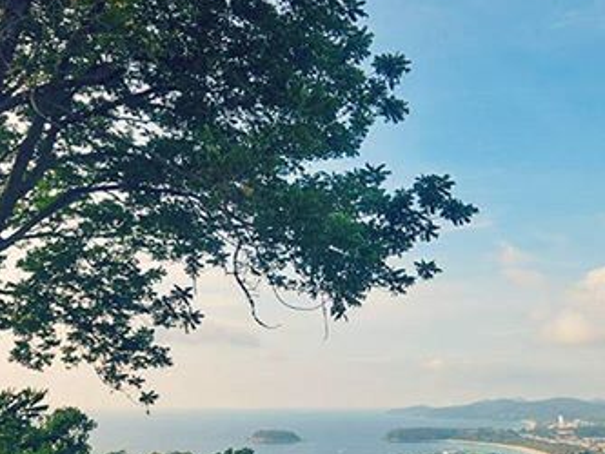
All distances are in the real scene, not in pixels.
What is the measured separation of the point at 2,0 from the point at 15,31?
1225 millimetres

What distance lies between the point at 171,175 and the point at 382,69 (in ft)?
9.86

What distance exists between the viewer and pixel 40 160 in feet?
27.0

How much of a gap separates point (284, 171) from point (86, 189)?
3237 millimetres

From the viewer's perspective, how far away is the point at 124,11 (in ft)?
17.9

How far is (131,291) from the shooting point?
949cm

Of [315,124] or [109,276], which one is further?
[109,276]

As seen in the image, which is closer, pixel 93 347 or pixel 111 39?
pixel 111 39

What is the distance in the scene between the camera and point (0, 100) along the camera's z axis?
665 cm

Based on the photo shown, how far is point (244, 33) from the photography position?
6.29 m

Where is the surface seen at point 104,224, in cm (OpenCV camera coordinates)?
(-277, -6, 892)

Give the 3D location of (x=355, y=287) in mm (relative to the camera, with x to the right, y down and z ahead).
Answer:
(574, 636, 6602)

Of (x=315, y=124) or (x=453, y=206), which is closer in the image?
(x=315, y=124)

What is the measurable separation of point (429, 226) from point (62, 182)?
17.8ft

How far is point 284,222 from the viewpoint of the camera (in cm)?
595

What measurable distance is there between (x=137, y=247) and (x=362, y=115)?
166 inches

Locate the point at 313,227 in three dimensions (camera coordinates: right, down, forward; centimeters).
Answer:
(11, 0, 587)

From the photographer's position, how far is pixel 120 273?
9525mm

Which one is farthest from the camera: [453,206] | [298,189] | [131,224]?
[131,224]

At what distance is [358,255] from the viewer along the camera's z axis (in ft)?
19.9

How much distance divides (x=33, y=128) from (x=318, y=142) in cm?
421

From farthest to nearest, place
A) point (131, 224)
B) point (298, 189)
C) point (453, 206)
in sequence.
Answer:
point (131, 224) > point (453, 206) > point (298, 189)

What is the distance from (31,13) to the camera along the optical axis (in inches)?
246
